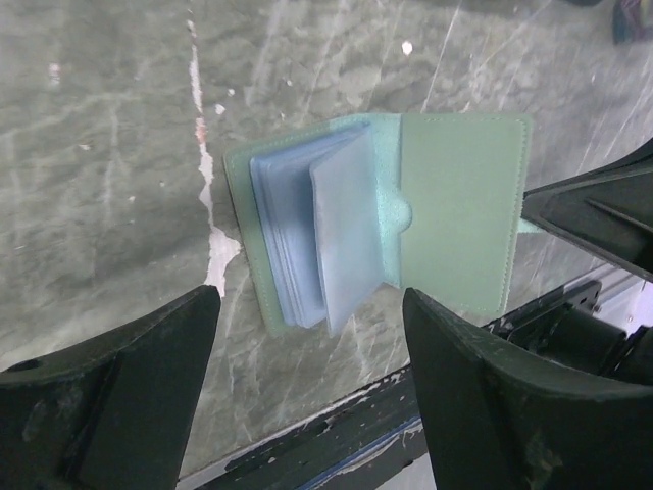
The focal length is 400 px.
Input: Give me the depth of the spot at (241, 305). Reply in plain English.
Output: From the viewpoint of this photo, the spot at (241, 305) is 209 millimetres away.
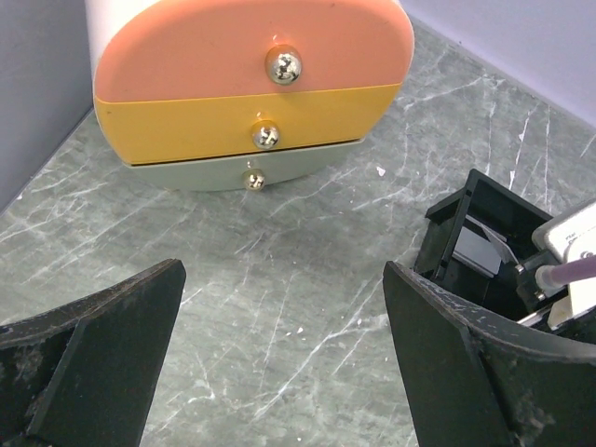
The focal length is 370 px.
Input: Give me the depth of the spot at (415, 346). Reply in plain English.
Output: From the viewpoint of this photo, the spot at (415, 346) is 120 millimetres away.
